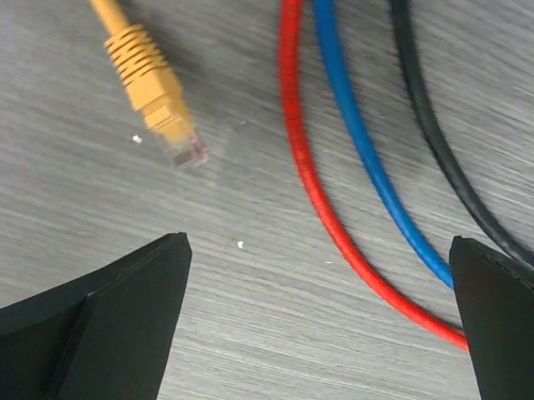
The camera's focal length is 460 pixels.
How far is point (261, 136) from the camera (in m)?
0.160
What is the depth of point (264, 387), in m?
0.229
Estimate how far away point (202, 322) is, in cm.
20.4
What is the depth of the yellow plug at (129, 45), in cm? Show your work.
Actual span ≈ 1.2 cm
Endpoints: (110, 55), (149, 37)
Span in the image = √((149 − 110)² + (55 − 37)²) = 43 px
Depth = focal length × actual span / span in the image = 460 × 1.2 / 43 = 12.8 cm
